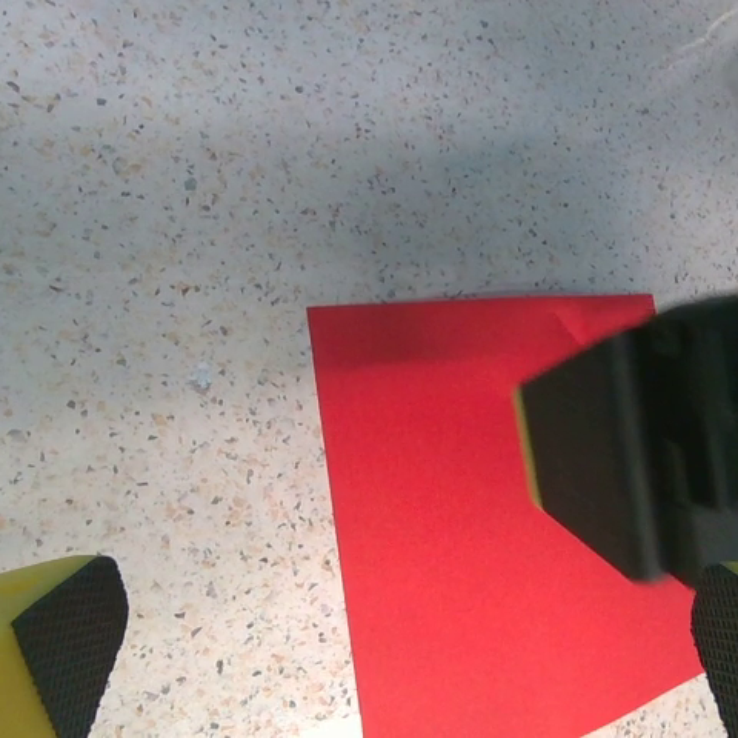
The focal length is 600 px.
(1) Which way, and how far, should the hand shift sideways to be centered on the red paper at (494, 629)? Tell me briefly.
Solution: Close to 0.035 m to the right.
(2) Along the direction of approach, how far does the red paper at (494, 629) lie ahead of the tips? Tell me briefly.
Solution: Around 0.100 m to go.
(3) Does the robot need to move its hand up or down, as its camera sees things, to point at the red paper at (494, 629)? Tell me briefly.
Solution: Down from the camera's view.
